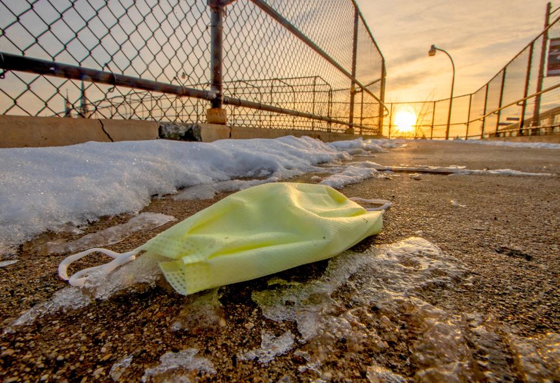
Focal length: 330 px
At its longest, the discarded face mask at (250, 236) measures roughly 0.221 metres.
